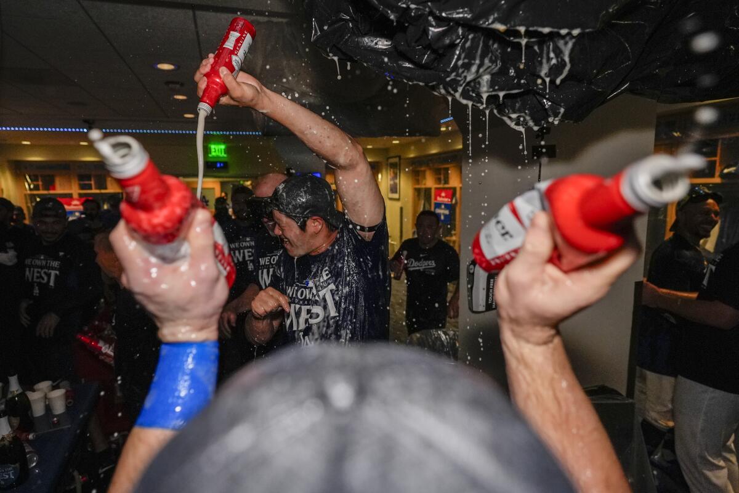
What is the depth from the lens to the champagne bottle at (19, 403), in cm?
239.1
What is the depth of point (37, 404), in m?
2.475
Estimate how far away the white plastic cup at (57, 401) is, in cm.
251.2
